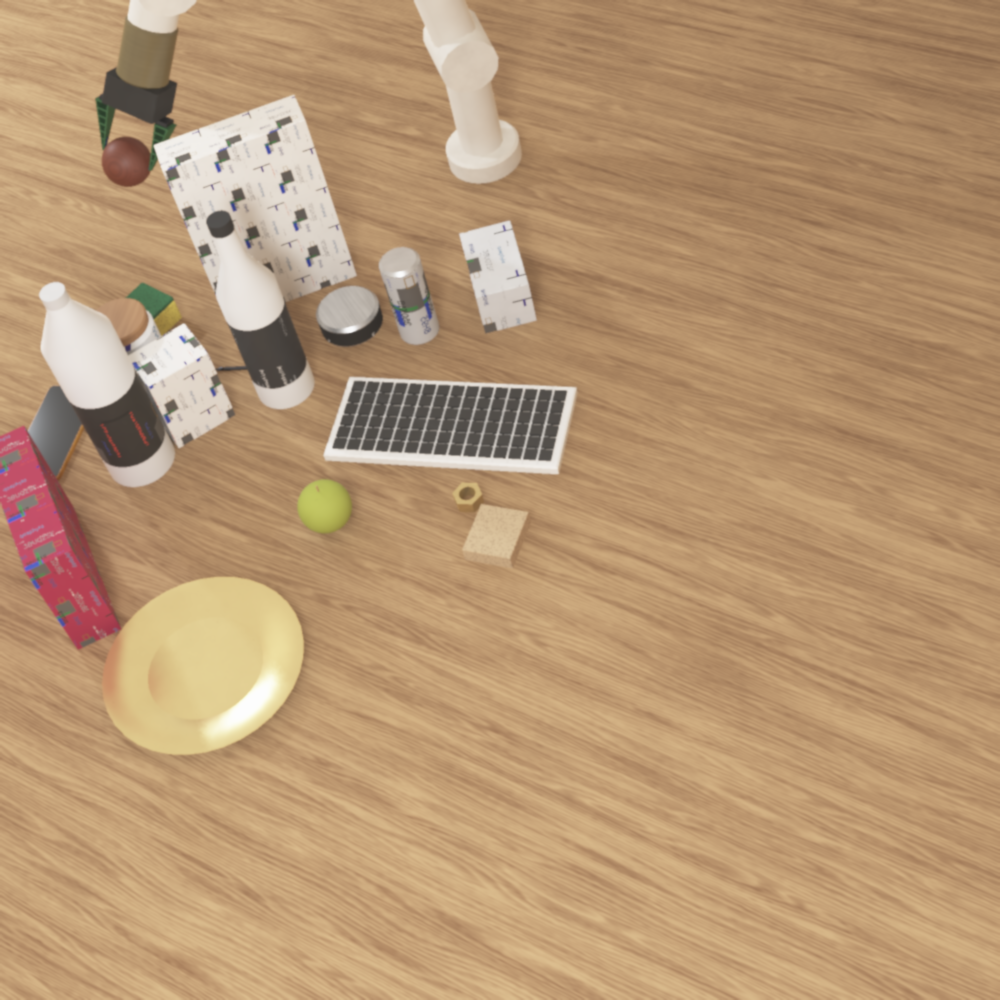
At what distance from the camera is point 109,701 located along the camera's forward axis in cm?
196.0

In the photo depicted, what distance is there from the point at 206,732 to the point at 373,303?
64.0 centimetres

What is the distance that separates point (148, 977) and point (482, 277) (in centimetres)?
95.7

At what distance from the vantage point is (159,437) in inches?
84.52

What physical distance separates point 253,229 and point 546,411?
46.3cm

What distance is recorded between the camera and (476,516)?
2.024 meters

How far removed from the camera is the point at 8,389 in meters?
2.320

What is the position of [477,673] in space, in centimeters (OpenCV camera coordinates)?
(-2.5, 19.5, 191.6)

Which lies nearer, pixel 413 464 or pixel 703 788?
pixel 703 788

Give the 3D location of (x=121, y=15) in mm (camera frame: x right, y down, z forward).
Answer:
(-624, -798, 2809)

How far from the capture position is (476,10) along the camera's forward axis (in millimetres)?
2655

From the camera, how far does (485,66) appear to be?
7.433 feet

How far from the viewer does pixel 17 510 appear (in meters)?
1.959

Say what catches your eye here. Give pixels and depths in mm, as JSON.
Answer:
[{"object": "plate", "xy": [202, 665], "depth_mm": 1982}, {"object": "nut", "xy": [470, 503], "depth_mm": 2043}]

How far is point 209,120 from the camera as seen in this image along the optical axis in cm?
260.2

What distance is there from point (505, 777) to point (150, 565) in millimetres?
551

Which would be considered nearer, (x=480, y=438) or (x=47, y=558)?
(x=47, y=558)

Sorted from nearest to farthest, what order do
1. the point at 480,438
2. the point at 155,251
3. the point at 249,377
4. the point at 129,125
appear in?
the point at 480,438 < the point at 249,377 < the point at 155,251 < the point at 129,125
